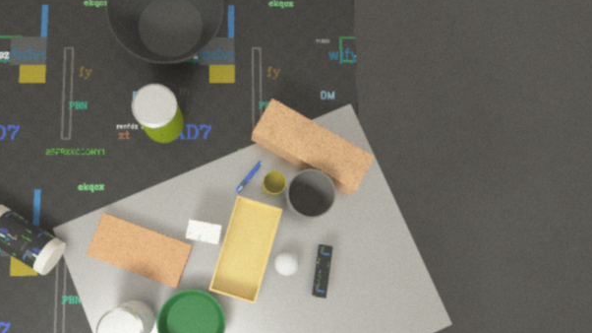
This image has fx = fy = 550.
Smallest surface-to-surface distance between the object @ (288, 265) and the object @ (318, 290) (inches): 1.2
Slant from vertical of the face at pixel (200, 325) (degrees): 90
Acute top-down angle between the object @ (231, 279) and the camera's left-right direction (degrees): 74
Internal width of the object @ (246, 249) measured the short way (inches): 2.7
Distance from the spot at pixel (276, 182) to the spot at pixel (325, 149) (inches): 4.0
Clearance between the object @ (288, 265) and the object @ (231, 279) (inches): 0.5
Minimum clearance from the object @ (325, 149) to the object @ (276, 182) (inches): 1.1
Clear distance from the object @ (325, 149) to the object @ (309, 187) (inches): 0.2
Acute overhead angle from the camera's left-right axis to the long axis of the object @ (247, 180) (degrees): 51
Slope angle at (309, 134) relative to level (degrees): 0
